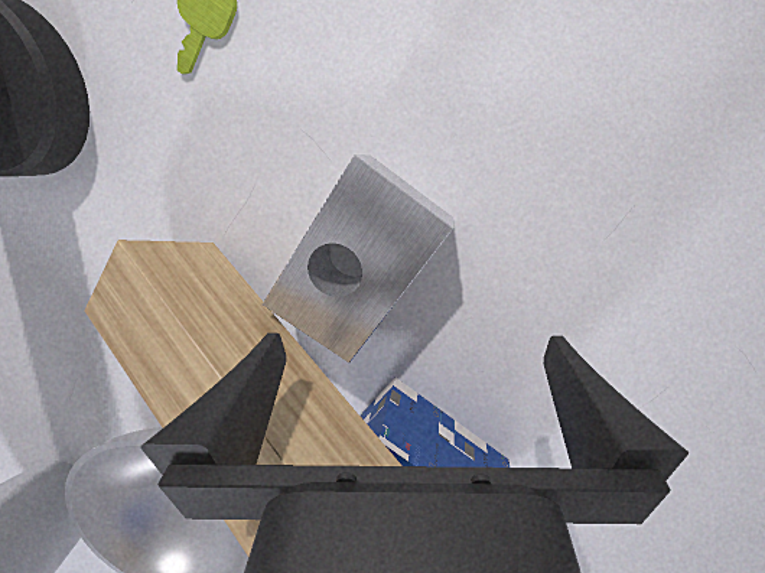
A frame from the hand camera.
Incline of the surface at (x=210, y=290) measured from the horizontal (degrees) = 90
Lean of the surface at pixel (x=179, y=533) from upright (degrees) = 42
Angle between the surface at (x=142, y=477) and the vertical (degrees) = 46
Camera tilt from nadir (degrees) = 22
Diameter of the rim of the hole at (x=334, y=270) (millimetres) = 27
